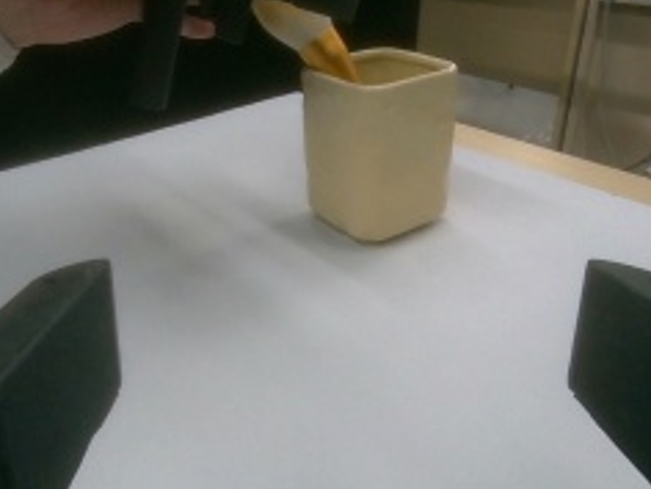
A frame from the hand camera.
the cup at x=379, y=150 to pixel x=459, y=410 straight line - 16.5 centimeters
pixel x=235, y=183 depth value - 50.4 centimeters
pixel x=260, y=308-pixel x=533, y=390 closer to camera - Pixel x=533, y=390
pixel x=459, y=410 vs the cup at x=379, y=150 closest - Pixel x=459, y=410
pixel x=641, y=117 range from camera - 208.3 centimeters
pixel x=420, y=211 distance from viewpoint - 41.3 centimeters
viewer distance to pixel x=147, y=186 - 50.3 centimeters
